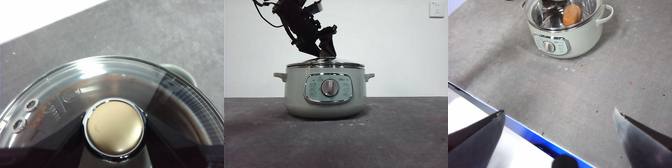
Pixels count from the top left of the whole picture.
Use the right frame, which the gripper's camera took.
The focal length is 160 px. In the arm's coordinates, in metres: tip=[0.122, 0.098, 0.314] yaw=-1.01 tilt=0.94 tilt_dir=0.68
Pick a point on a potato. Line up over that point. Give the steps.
Potato: pixel (572, 14)
Where the gripper would land: (580, 158)
Error right in the picture ≈ 0.000 m
Error up in the picture ≈ 0.408 m
Picture right, in the arm's axes = (cos(yaw), sin(yaw)) = (cos(-1.01), sin(-1.01)) = (0.532, -0.847)
Picture up, in the arm's axes = (-sin(yaw), cos(yaw)) = (0.847, 0.532)
Move = error right × picture right + error up × picture up = 0.000 × (0.532, -0.847) + 0.408 × (0.847, 0.532) = (0.346, 0.217) m
Target = tip + move = (0.122, 0.098) + (0.346, 0.217) = (0.468, 0.315) m
Length of the move = √(0.346² + 0.217²) = 0.408 m
Already lined up (within 0.02 m)? 0.408 ≥ 0.02, so no
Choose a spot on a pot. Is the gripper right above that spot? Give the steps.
Pot: pixel (567, 38)
Where the gripper would land: (580, 158)
Error right in the picture ≈ -0.016 m
Error up in the picture ≈ 0.294 m
Picture right, in the arm's axes = (cos(yaw), sin(yaw)) = (cos(-1.01), sin(-1.01)) = (0.532, -0.847)
Picture up, in the arm's axes = (-sin(yaw), cos(yaw)) = (0.847, 0.532)
Move = error right × picture right + error up × picture up = -0.016 × (0.532, -0.847) + 0.294 × (0.847, 0.532) = (0.241, 0.170) m
Target = tip + move = (0.122, 0.098) + (0.241, 0.170) = (0.363, 0.268) m
Length of the move = √(0.241² + 0.170²) = 0.295 m
Lined up (within 0.02 m)? 0.295 ≥ 0.02, so no
